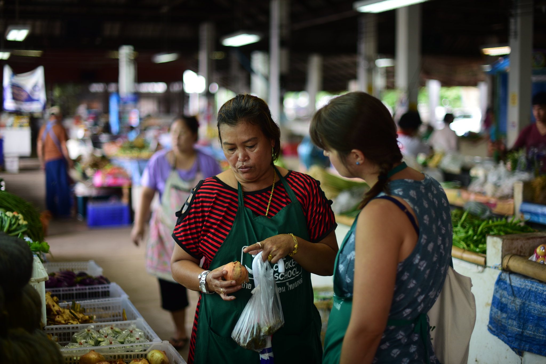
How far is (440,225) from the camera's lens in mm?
1407

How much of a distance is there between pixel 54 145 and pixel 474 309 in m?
8.15

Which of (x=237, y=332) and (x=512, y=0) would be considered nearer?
(x=237, y=332)

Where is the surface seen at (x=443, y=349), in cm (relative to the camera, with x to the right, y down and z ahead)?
(56, 55, 156)

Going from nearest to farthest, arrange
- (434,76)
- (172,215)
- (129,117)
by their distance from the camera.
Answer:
(172,215), (129,117), (434,76)

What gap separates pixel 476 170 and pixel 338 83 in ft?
86.1

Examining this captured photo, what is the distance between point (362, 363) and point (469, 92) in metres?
40.2

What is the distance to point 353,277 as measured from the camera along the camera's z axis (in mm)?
1375

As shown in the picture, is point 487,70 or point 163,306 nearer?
point 163,306

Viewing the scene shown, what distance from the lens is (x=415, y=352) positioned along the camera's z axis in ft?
4.76

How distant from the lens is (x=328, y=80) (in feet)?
99.2

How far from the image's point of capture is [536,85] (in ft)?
30.2

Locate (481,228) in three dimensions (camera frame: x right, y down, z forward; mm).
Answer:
(1430, 322, 3287)

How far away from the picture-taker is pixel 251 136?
69.1 inches

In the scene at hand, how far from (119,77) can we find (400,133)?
50.4 feet

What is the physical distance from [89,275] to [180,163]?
101 centimetres

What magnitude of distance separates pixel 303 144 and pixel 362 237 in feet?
32.6

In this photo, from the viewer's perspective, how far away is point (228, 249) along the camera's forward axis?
1.73 meters

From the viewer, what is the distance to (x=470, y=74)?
23.4 metres

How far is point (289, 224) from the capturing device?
1.77 metres

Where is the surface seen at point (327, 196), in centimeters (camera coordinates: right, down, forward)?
(54, 15, 475)

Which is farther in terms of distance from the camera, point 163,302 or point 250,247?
point 163,302

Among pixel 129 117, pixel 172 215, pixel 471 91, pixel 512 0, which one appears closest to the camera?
pixel 172 215
